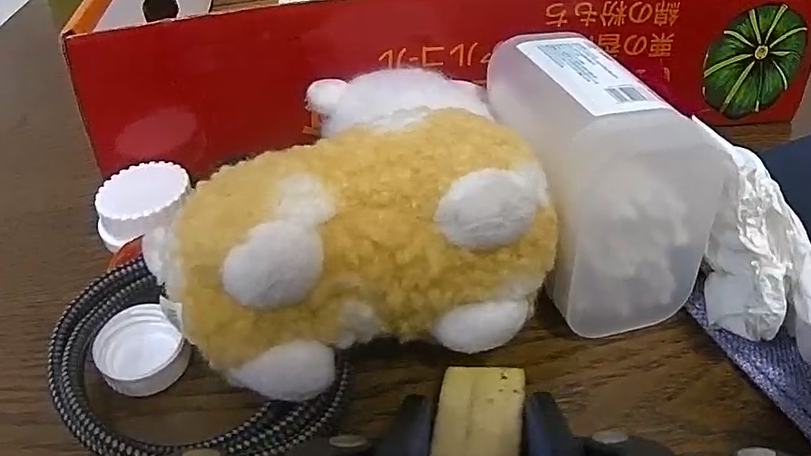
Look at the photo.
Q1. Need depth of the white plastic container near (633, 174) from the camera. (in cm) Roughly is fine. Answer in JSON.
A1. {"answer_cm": 17}

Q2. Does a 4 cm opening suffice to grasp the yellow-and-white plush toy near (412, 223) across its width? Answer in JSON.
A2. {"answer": false}

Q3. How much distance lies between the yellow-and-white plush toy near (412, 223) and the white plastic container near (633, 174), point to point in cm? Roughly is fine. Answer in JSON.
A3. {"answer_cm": 6}

